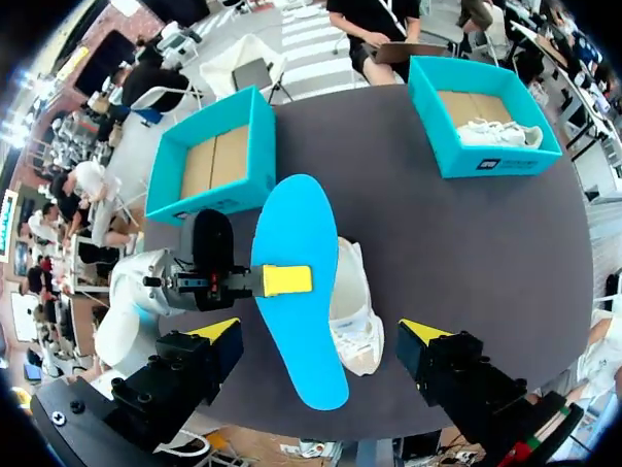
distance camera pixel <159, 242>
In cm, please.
Approximately 63.2 centimetres

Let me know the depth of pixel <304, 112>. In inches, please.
Approximately 22.3 inches

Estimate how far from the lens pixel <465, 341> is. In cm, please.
Approximately 6.5 centimetres

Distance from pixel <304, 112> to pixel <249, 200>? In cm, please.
Approximately 30.9 centimetres

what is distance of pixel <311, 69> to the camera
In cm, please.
Approximately 161.8 centimetres

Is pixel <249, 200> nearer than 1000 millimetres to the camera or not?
Yes

